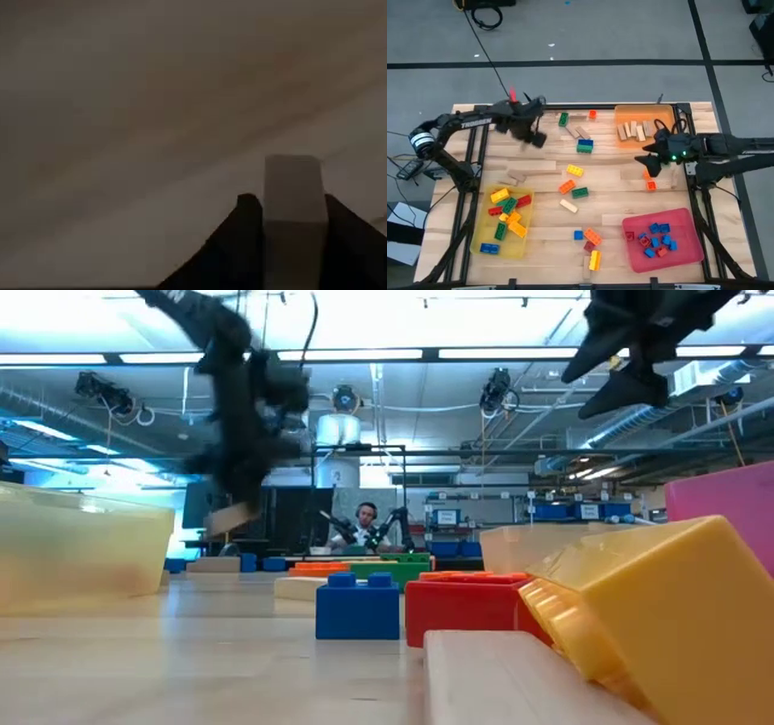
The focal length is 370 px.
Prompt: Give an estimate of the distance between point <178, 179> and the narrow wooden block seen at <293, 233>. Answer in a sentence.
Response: The distance from point <178, 179> to the narrow wooden block seen at <293, 233> is 104 millimetres.

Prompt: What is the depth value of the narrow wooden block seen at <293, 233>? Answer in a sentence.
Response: The depth at the narrow wooden block seen at <293, 233> is 80 millimetres.

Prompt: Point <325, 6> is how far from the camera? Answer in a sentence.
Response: Point <325, 6> sits 152 millimetres from the camera.

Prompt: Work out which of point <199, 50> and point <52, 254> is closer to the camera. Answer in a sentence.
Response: In this photo, of point <199, 50> and point <52, 254>, the one closer to the camera is point <199, 50>.

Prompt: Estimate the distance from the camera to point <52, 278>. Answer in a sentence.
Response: The depth at point <52, 278> is 205 millimetres.

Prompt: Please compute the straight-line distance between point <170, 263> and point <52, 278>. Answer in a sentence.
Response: Point <170, 263> and point <52, 278> are 63 millimetres apart.

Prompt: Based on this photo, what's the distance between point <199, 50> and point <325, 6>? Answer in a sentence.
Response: distance from point <199, 50> to point <325, 6> is roughly 58 millimetres

